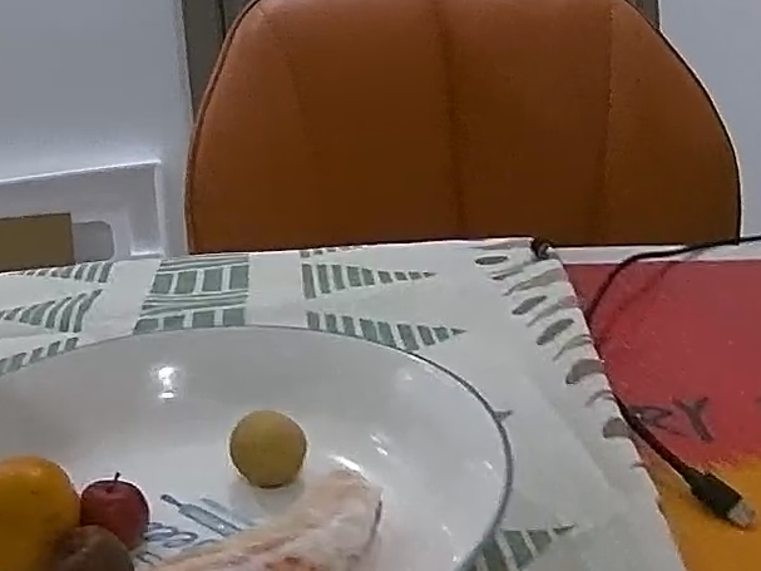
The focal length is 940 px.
The estimated depth of the small orange fruit at [20, 507] from the camera is 0.265 meters.
The breadth of the yellow-green fruit at [271, 444] is about 0.026 meters.
Along the camera's viewing axis, the yellow-green fruit at [271, 444] is 0.316 meters out.
